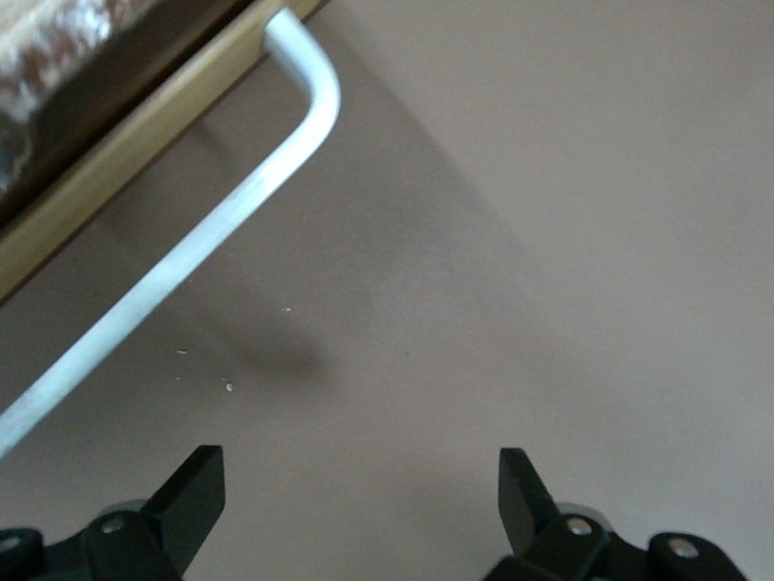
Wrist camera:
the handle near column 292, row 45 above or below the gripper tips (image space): above
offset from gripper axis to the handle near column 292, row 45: left: 2 centimeters / up: 13 centimeters
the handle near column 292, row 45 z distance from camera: 13 centimeters
